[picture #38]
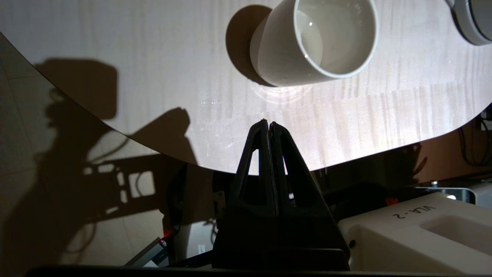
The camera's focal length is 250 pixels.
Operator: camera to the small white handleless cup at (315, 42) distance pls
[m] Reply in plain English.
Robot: The estimated depth of the small white handleless cup at (315, 42) from the camera is 0.248 m.
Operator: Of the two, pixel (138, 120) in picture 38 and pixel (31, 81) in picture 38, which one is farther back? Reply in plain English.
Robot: Of the pair pixel (138, 120) in picture 38 and pixel (31, 81) in picture 38, the one farther out is pixel (31, 81) in picture 38.
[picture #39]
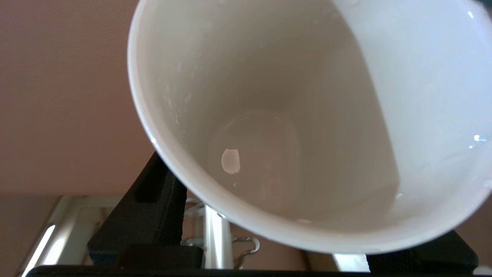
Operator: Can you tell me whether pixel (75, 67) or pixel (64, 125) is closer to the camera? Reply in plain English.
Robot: Of pixel (75, 67) and pixel (64, 125), the lower depth value goes to pixel (75, 67).
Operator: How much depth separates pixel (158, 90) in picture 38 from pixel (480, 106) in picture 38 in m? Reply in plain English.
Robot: From the camera, pixel (480, 106) in picture 38 is more distant than pixel (158, 90) in picture 38 by 0.152 m.
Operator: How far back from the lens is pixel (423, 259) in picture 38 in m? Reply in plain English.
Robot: The z-distance from the camera to pixel (423, 259) in picture 38 is 0.237 m.
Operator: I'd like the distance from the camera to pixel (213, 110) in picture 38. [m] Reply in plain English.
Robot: Pixel (213, 110) in picture 38 appears at a camera distance of 0.260 m.
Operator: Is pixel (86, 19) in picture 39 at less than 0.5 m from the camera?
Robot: yes
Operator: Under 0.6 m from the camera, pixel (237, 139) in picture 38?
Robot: yes
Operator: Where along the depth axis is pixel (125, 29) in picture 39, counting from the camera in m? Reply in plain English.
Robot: From the look of it, pixel (125, 29) in picture 39 is 0.272 m from the camera.
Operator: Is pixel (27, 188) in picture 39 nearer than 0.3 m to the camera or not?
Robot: no
